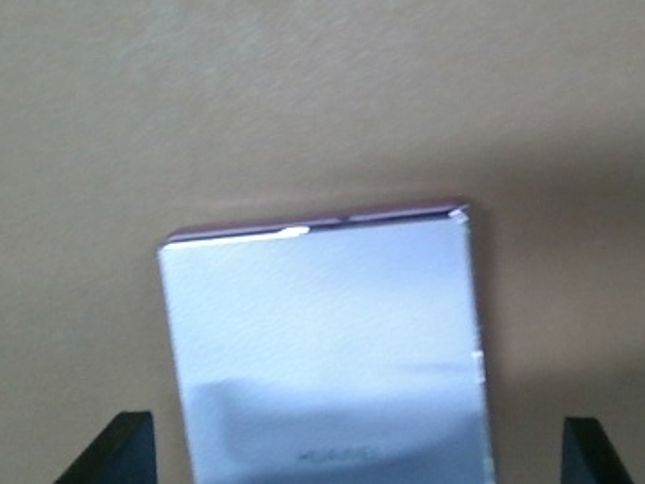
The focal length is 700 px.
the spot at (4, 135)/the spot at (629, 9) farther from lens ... The spot at (4, 135)
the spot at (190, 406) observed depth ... 18.2 cm
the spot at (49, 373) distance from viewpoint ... 20.5 cm
